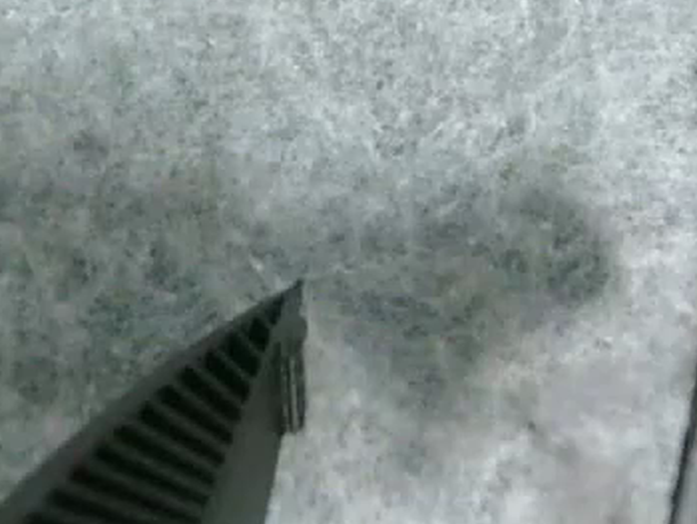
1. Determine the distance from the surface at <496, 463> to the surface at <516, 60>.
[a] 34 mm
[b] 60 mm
b
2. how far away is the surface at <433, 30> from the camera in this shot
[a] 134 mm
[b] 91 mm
a
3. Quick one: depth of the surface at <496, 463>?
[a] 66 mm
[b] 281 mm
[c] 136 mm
c
